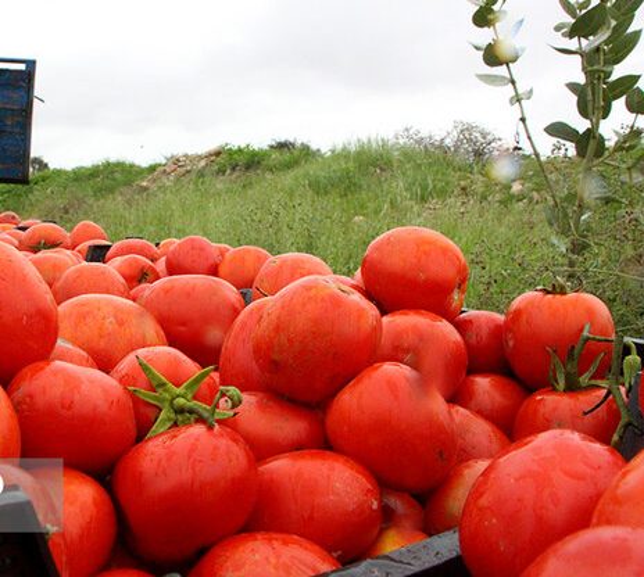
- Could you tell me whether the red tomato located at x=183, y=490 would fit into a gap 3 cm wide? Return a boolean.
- false
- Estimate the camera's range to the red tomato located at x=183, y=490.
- 58.8 cm
